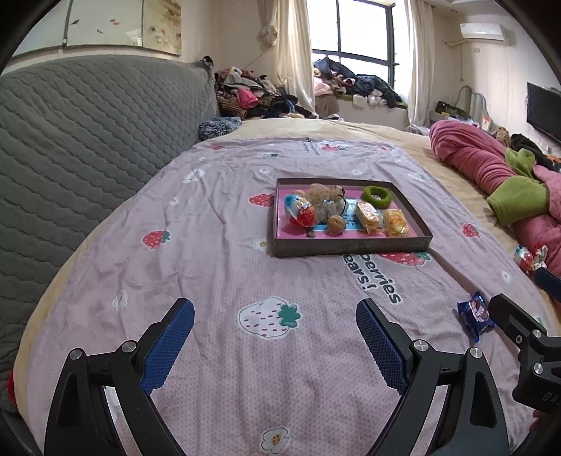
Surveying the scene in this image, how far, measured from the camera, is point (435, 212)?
44.3 cm

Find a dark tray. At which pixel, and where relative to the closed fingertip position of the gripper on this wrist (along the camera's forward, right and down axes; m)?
[350, 245], offset (0.215, 0.122, -0.026)

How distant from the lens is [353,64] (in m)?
2.372

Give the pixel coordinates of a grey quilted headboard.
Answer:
(87, 140)

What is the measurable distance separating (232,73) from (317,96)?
3.682ft

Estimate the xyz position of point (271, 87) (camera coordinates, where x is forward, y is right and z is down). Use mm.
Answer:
(1719, -58, -1474)

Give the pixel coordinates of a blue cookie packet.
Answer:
(474, 315)

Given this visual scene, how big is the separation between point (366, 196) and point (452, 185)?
0.470 m

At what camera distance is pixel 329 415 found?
156mm

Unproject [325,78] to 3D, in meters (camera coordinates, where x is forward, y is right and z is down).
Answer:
(2.181, 0.622, -2.098)

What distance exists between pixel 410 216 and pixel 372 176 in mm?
207

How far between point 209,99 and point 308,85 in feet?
4.703

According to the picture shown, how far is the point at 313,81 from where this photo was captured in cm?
204.1

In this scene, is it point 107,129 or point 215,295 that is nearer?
point 215,295

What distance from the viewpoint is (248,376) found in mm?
196

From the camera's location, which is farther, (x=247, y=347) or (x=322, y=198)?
(x=322, y=198)

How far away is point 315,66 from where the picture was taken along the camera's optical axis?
219.6cm

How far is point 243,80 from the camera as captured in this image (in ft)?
5.162

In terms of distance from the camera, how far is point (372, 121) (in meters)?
2.420

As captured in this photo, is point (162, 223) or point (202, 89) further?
point (202, 89)
